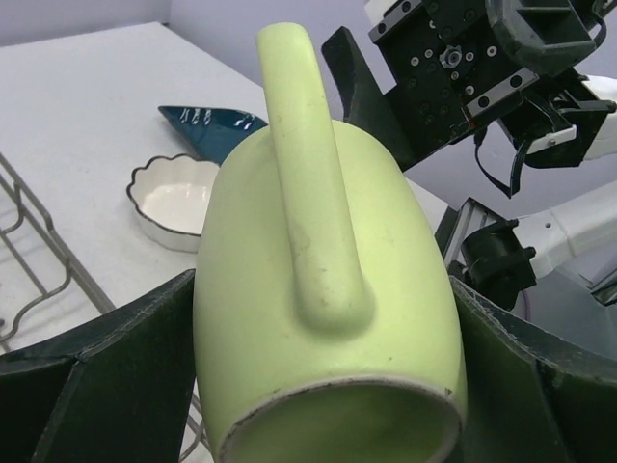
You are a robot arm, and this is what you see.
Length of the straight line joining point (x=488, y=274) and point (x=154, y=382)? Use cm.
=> Straight line: 44.0 cm.
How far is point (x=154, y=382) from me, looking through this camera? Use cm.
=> Maybe 10.5 cm.
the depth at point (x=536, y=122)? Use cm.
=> It's roughly 31.4 cm from the lens.
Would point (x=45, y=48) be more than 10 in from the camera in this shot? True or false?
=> True.
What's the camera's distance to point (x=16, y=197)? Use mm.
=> 439 mm or so.
